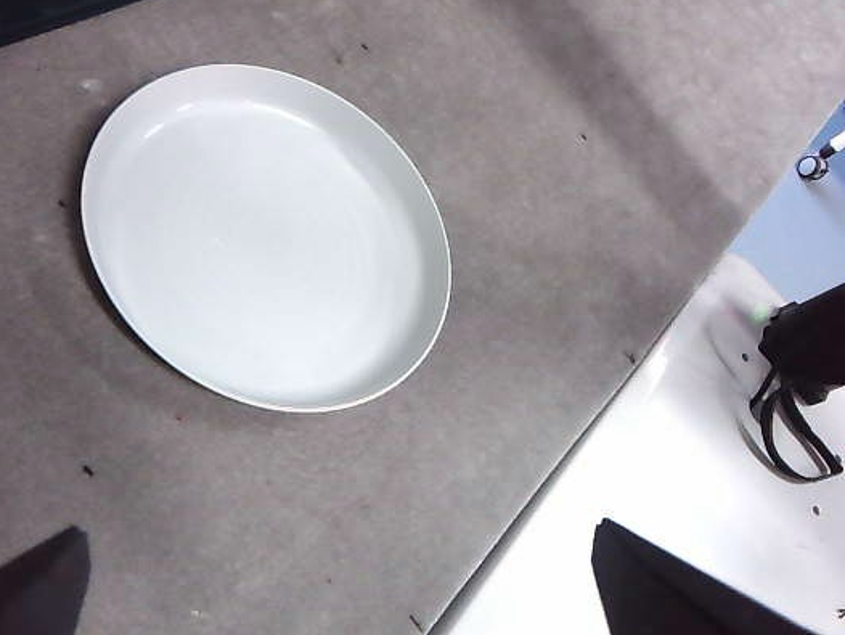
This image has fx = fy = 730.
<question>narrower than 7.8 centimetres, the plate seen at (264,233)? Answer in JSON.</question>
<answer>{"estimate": false}</answer>
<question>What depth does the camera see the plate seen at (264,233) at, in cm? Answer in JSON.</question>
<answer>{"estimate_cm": 36.4}</answer>
